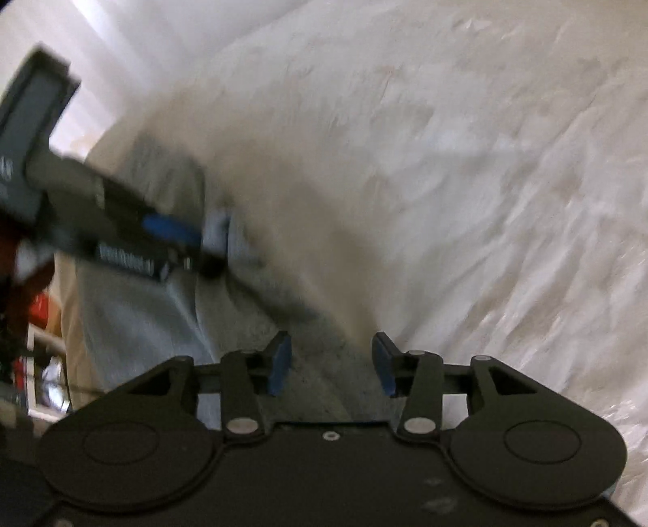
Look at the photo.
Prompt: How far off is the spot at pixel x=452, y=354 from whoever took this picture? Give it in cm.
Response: 15

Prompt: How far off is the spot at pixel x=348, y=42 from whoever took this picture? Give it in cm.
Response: 38

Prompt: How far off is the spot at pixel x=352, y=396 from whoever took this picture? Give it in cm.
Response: 15

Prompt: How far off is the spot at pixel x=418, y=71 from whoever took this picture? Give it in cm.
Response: 28

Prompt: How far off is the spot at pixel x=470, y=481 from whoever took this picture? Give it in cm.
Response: 4

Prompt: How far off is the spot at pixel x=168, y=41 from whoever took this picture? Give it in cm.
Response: 86

